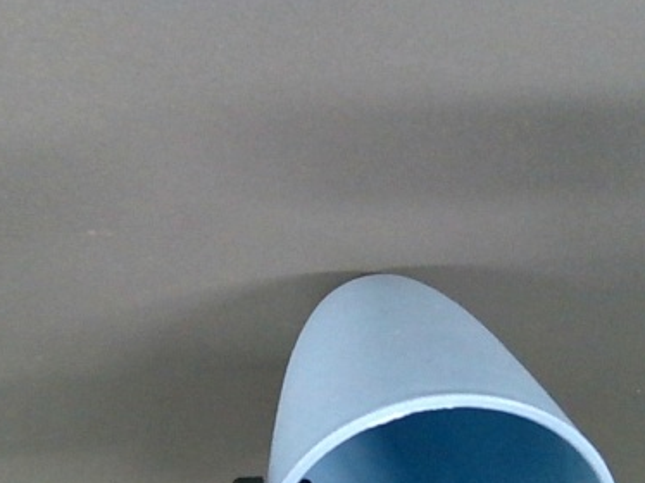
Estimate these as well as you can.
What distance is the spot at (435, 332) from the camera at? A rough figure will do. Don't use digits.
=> one hundred fifty-nine millimetres
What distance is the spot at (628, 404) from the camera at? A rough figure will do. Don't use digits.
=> two hundred sixty-nine millimetres
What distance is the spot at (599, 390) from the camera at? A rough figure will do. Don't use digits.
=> two hundred sixty-five millimetres
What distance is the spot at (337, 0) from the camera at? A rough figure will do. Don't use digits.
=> two hundred three millimetres
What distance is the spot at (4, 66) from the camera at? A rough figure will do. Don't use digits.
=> two hundred one millimetres
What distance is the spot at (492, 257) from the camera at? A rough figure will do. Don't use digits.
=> two hundred thirty-nine millimetres
